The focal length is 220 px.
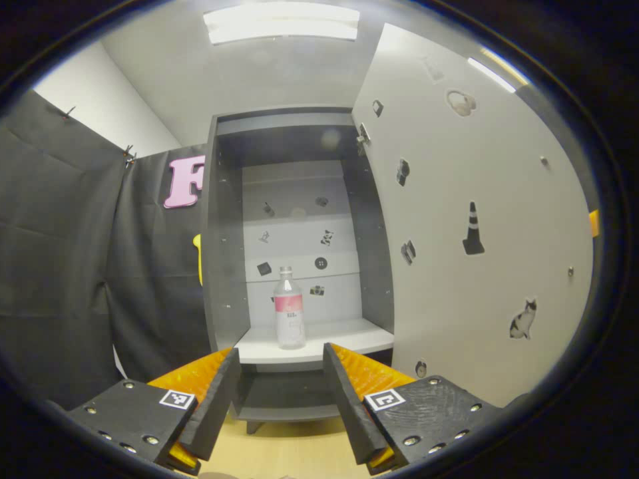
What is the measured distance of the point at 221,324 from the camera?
1.197 feet

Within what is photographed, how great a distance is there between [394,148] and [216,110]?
246.9 cm

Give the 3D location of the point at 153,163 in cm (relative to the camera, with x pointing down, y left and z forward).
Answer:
(-52.1, 94.5, 88.7)

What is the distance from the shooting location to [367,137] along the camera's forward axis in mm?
435

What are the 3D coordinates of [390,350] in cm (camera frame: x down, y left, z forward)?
(29.2, -18.0, 41.8)

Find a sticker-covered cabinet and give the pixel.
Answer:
(296, 219)

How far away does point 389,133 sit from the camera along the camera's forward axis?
0.338 meters

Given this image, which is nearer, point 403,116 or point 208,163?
point 403,116

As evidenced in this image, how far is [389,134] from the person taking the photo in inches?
13.41

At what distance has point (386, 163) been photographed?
38.2cm

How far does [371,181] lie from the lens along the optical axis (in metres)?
0.509

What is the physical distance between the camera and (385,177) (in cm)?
40.2

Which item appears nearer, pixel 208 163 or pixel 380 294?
pixel 208 163

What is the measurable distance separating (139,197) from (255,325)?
97.0cm

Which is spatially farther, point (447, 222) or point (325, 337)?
point (325, 337)

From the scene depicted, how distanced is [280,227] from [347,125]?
42.1 centimetres

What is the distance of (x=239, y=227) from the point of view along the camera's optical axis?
630 mm

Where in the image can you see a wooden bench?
(283, 453)

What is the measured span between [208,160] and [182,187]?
0.670 meters
